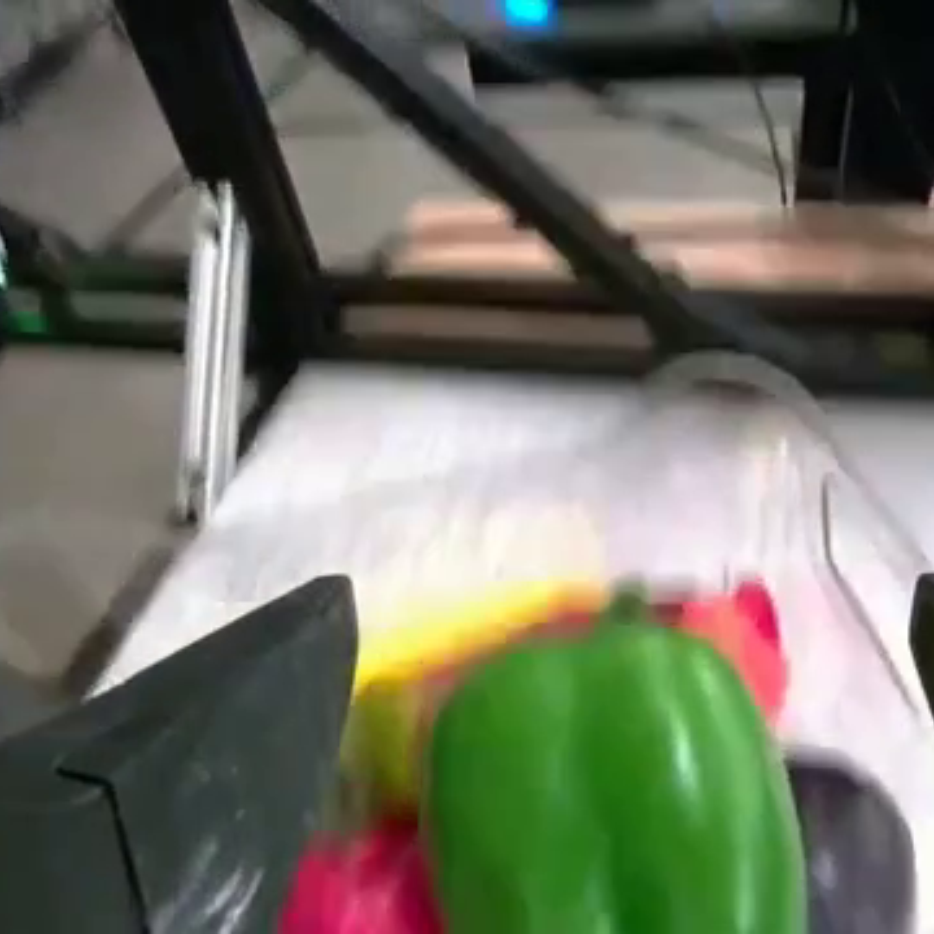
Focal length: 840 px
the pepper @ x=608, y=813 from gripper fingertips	4.6 cm
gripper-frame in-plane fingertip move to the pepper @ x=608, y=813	left: 0.2 cm; down: 4.4 cm
